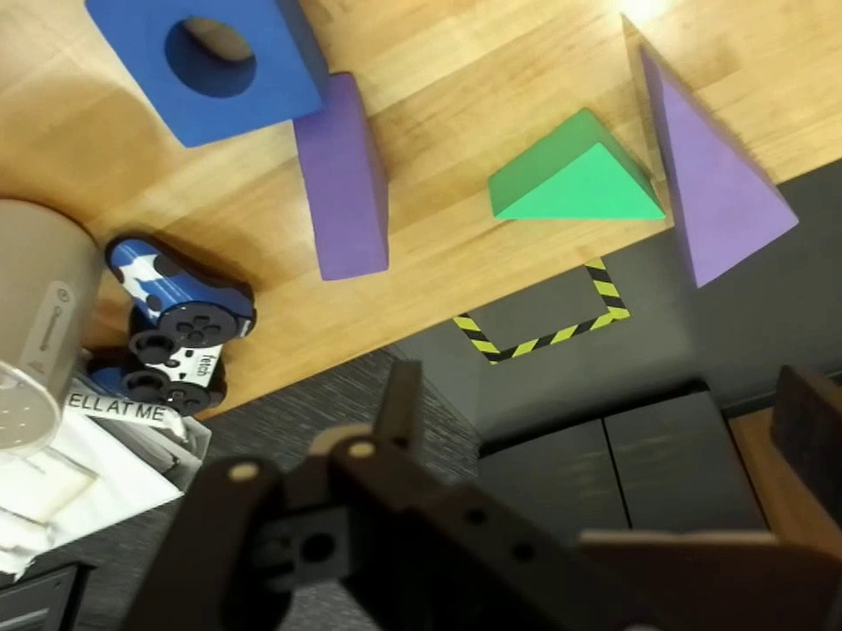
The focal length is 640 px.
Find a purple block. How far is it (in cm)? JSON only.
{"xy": [338, 159], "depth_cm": 33.2}
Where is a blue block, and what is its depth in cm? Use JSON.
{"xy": [218, 97], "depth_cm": 30.2}
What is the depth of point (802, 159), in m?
0.415
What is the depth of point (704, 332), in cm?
222.9
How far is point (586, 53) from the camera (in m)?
0.347
